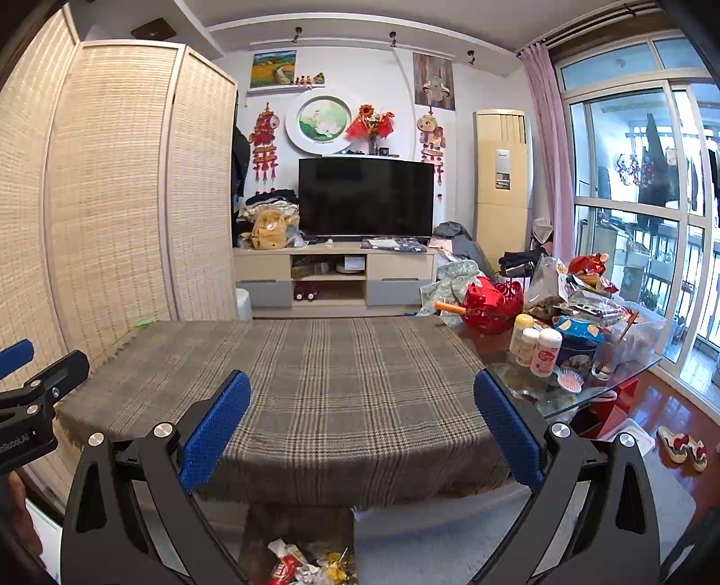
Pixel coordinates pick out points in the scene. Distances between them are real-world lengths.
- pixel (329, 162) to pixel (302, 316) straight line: 119 cm
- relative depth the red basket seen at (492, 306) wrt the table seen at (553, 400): 25 cm
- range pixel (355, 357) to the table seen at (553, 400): 46 cm
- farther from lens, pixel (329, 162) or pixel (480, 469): pixel (329, 162)
